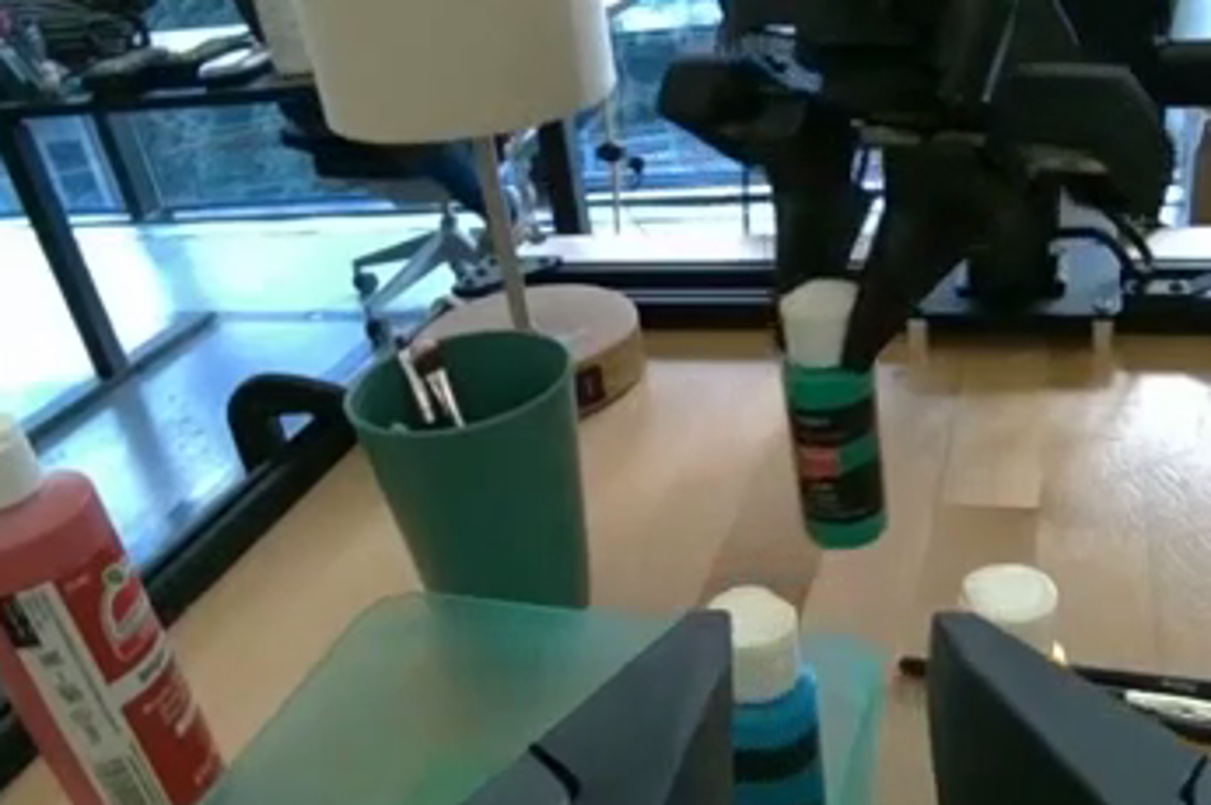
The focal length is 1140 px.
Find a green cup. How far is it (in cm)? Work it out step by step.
Pixel: (481, 484)
Edges: (380, 480), (579, 467)
Apparent size = sqrt((579 - 380)^2 + (480 - 467)^2) = 199 px
Actual size: about 7.2 cm
Distance = focal length * actual size / apparent size = 1140 * 7.2 / 199 = 41.2 cm
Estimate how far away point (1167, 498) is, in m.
0.52
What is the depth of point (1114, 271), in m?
0.67
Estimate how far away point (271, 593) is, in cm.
53.2
